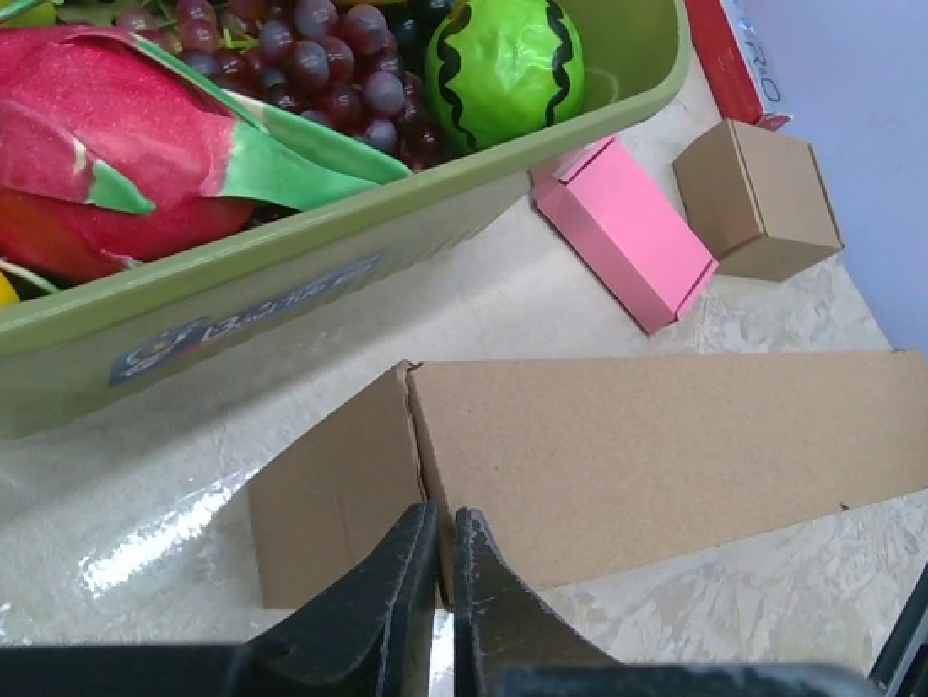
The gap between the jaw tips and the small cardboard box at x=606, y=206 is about 36.3 centimeters.
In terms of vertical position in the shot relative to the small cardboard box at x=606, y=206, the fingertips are further down.
